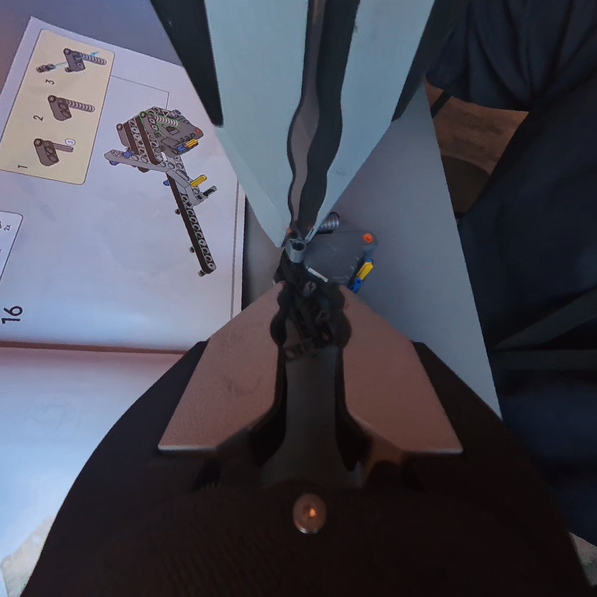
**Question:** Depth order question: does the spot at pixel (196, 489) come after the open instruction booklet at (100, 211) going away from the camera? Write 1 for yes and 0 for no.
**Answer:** 0

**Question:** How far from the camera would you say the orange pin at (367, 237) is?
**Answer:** about 0.17 meters

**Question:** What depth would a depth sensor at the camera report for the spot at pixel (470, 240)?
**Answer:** about 0.29 meters

